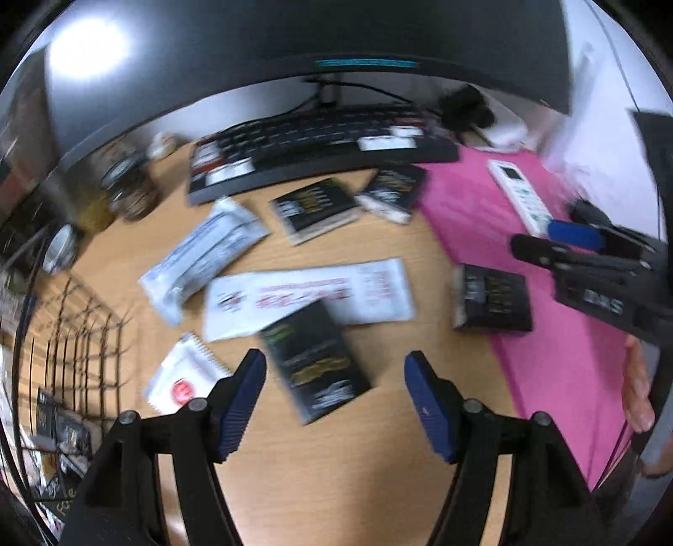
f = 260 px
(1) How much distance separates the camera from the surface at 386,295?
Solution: ~0.177 m
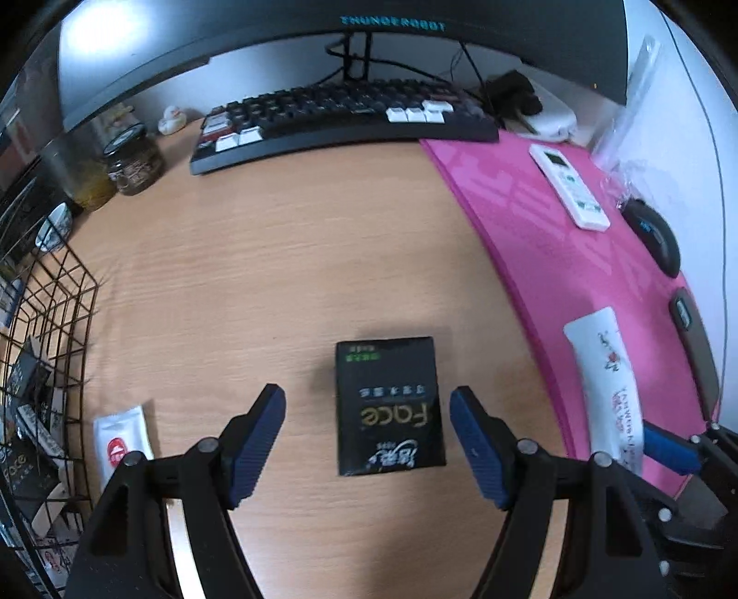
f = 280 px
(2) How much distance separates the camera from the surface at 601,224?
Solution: ~0.183 m
